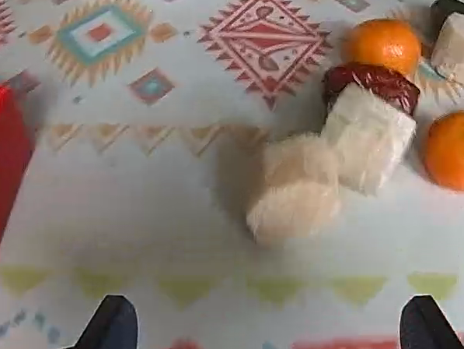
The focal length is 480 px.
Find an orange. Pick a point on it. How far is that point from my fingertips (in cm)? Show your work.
Where the fingertips would meet: at (268, 301), depth ≈ 13.1 cm
Orange: at (463, 153), depth ≈ 18.2 cm
Forward = object depth - fingertip depth = 18.2 - 13.1 = 5.1 cm
Right of the fingertips ≈ 7.8 cm
Down from the fingertips ≈ -4.4 cm
Total distance = √(forward² + right² + down²) = √(5.1² + 7.8² + (-4.4)²) = 10.3 cm
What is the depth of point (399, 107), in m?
0.202
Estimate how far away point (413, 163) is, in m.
0.208
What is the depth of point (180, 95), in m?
0.220
